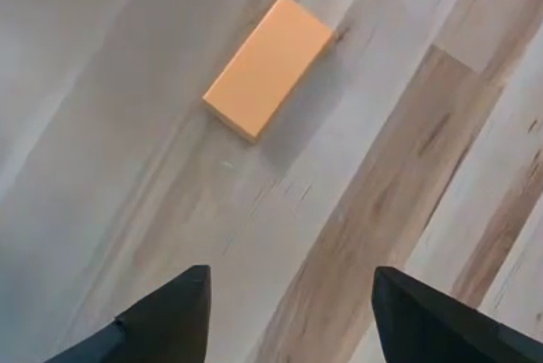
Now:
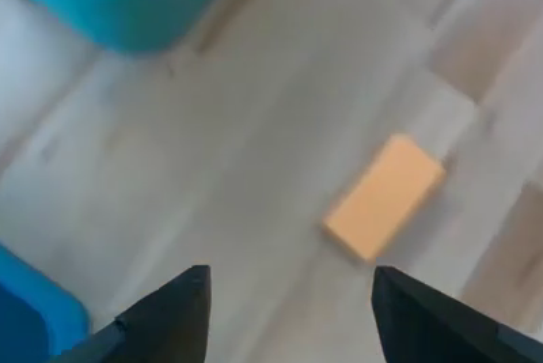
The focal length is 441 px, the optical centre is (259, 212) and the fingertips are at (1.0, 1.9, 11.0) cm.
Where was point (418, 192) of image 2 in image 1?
[307, 62]
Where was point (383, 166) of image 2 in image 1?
[262, 33]
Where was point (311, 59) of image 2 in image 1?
out of view
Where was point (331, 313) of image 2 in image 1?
[223, 202]
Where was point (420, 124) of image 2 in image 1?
out of view
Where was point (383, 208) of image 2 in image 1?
[268, 83]
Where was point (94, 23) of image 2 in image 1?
out of view
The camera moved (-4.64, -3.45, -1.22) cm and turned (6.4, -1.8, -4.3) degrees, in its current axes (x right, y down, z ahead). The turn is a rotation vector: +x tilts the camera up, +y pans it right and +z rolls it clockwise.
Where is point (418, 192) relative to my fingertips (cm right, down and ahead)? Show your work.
Same point in image 1: (307, 62)
Lens distortion: small
Without the rotation = (307, 62) rotated by (-6.4, 1.8, 4.3) degrees = (328, 119)
Parallax in x = 328 - 418 = -90 px
Pixels from centre = 328 - 259 = 69 px
Depth = (focal length * move right - pixels from centre * move ahead) / parallax = (441 * (-4.64) - 69 * (-1.22)) / (-90) = (-2046.24 - (-84.18)) / (-90) = -1962.06 / (-90) = 21.8 cm
Right of the camera = (x - centre x) * depth / focal length = (418 - 259) * 21.8 / 441 = 7.9 cm
Down from the camera = (y - centre y) * depth / focal length = (192 - 212) * 21.8 / 441 = -1.0 cm
From the fingertips = (right, down, depth) - fingertips = (7.9, -1.0, 21.8) - (1.0, 1.9, 11.0) = (6.9, -2.9, 10.8) cm
Is that point where the fingertips would close? no
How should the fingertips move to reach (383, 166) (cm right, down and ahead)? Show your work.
Same point in image 1: (262, 33)
Lens distortion: small
Without the rotation = (262, 33) rotated by (-6.4, 1.8, 4.3) degrees = (287, 89)
Parallax in x = 287 - 383 = -96 px
Pixels from centre = 287 - 259 = 28 px
Depth = (focal length * move right - pixels from centre * move ahead) / parallax = (441 * (-4.64) - 28 * (-1.22)) / (-96) = (-2046.24 - (-34.16)) / (-96) = -2012.08 / (-96) = 21.0 cm
Right of the camera = (x - centre x) * depth / focal length = (383 - 259) * 21.0 / 441 = 5.9 cm
Down from the camera = (y - centre y) * depth / focal length = (166 - 212) * 21.0 / 441 = -2.2 cm
From the fingertips = (right, down, depth) - fingertips = (5.9, -2.2, 21.0) - (1.0, 1.9, 11.0) = (4.9, -4.1, 10.0) cm
Is that point where the fingertips would close? no
